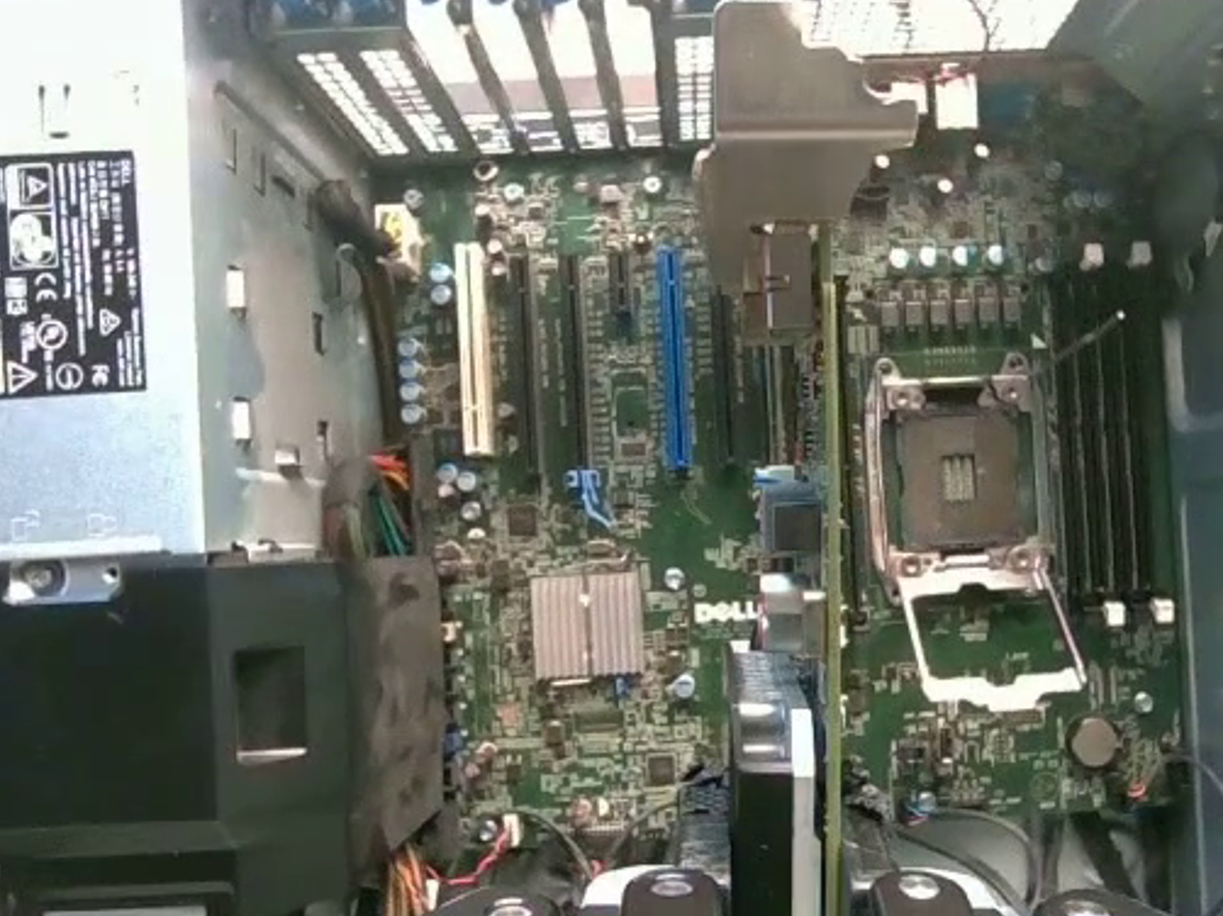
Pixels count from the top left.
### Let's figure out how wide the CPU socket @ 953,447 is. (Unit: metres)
approximately 0.075 m

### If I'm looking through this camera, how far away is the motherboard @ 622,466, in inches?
approximately 15.7 in

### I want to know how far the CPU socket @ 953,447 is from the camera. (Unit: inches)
approximately 15.8 in

